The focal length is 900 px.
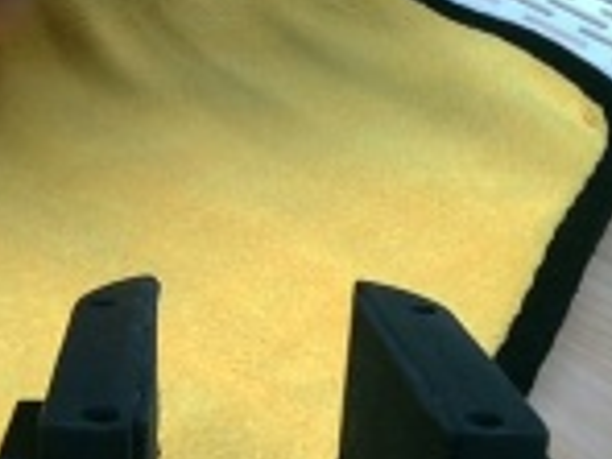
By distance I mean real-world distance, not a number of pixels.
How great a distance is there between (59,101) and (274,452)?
11.2 cm

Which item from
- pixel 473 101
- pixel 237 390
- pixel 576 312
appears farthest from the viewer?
pixel 473 101

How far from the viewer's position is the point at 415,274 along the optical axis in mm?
212

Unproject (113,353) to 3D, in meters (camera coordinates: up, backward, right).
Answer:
(-0.012, -0.086, -0.019)

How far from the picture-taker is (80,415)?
74mm

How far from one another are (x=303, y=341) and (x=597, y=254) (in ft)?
0.315

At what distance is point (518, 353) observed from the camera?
0.660ft

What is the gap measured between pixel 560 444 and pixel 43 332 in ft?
0.368

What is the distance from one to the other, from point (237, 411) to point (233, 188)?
66mm

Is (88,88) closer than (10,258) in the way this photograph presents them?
No

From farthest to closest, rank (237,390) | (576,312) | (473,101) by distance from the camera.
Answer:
(473,101), (576,312), (237,390)

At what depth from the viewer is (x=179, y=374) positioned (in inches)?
6.97

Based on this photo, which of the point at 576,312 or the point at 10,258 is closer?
the point at 10,258

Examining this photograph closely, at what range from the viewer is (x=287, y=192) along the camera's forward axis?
224mm

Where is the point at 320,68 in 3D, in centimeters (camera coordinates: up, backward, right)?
(4.5, -26.2, 0.3)

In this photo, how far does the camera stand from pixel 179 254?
201 mm

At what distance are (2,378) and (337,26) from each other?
0.152 metres

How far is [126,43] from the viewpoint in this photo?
0.248 meters

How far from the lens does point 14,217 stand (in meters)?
0.198

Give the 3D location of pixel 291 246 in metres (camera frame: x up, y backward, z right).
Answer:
(-0.004, -0.211, -0.004)

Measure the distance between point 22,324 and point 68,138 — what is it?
0.196ft

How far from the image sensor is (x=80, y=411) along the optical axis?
7.5 centimetres
